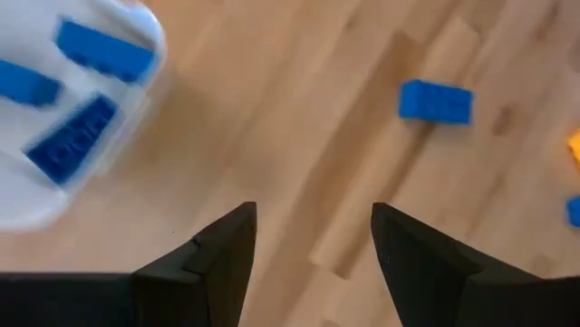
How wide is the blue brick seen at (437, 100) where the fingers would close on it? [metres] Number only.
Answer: 0.034
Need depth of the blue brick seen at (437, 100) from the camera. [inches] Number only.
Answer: 10.3
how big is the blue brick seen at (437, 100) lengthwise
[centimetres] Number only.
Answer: 6.7
